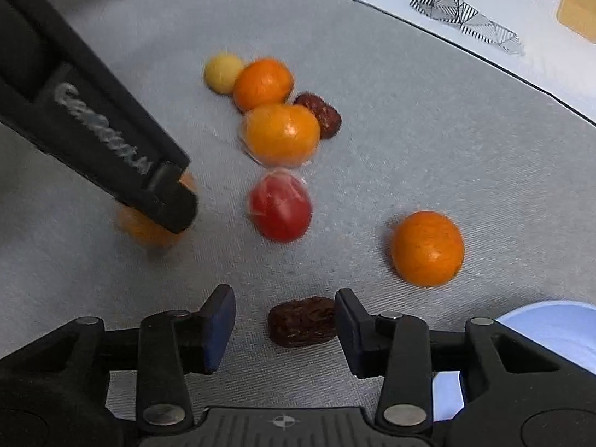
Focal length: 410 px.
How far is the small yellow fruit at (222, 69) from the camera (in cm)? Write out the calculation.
Actual size: about 2.7 cm
Opposite edges: (212, 90), (231, 53)
Size in pixels = sqrt((231 - 212)^2 + (90 - 53)^2) = 42 px
Distance = focal length * actual size / size in pixels = 410 * 2.7 / 42 = 26.4 cm
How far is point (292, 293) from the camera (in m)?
0.19
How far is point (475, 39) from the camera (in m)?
0.34
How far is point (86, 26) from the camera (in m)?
0.27
